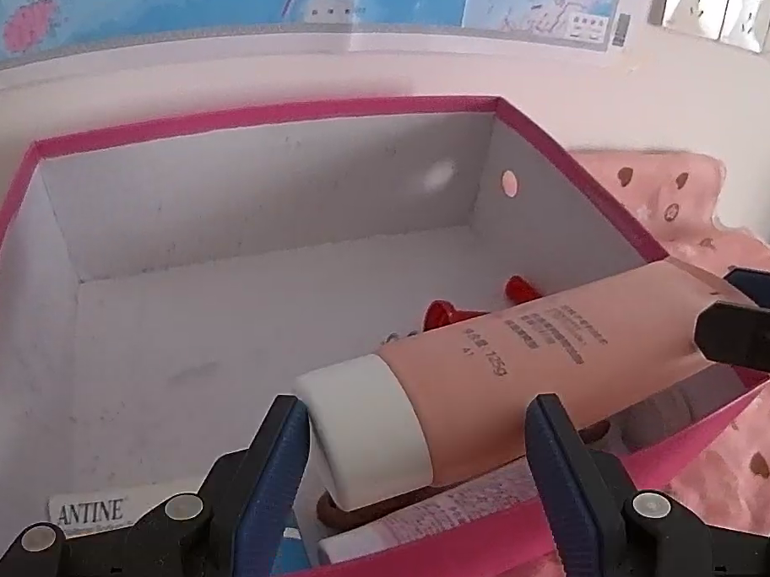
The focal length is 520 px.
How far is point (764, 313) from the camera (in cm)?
13.0
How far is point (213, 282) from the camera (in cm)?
30.9
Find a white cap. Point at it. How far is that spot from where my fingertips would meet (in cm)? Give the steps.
Where the fingertips would meet: pixel (418, 407), depth ≈ 13.1 cm
White cap: pixel (367, 431), depth ≈ 11.4 cm
Forward = object depth − fingertip depth = 11.4 − 13.1 = -1.7 cm
Right of the fingertips ≈ -1.1 cm
Down from the fingertips ≈ 0.1 cm
Distance = √(forward² + right² + down²) = √((-1.7)² + (-1.1)² + 0.1²) = 2.0 cm
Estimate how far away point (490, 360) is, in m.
0.13
